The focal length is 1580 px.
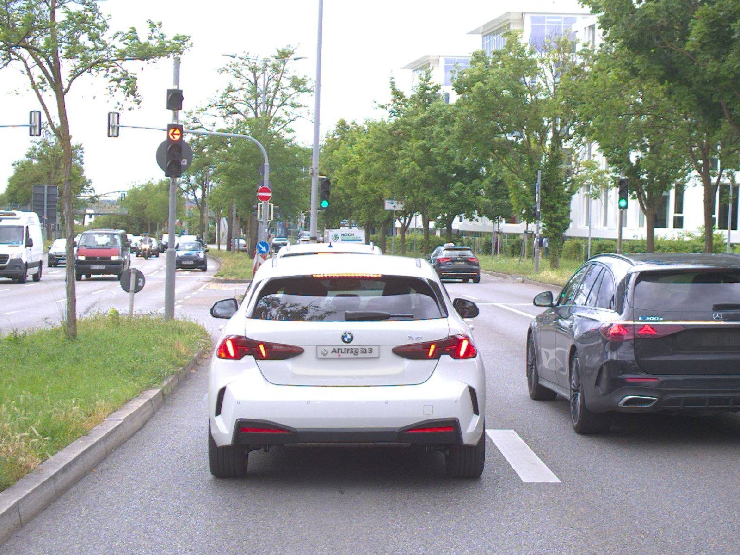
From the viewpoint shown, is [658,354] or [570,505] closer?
[570,505]

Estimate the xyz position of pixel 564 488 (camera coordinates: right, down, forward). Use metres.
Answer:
(1.25, 1.35, 10.19)

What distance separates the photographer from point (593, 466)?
11243 mm

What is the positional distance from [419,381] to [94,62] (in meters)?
10.9

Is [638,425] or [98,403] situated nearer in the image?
[638,425]

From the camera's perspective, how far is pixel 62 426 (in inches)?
448

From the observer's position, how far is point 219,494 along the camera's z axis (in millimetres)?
9866

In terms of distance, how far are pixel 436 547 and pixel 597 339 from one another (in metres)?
4.91

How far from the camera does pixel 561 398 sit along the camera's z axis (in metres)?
15.1

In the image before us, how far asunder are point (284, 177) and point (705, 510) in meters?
58.7

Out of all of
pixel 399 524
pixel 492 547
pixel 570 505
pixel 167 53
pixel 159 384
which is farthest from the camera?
pixel 167 53

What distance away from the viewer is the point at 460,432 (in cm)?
974

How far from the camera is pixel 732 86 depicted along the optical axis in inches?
1378

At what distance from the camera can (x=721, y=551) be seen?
26.7ft

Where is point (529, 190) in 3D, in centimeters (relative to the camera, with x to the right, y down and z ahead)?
(776, -420, 7697)

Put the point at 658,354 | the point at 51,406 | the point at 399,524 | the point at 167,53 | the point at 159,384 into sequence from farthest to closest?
the point at 167,53
the point at 159,384
the point at 51,406
the point at 658,354
the point at 399,524

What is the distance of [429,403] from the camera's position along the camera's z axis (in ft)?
31.8

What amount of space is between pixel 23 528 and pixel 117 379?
21.5 ft

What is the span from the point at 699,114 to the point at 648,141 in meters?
4.36

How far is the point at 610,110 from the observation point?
4204 centimetres

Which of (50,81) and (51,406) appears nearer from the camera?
(51,406)

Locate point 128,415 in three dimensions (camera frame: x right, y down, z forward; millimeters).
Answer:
(-1970, 1122, 12967)

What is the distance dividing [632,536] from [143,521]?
2.68 meters
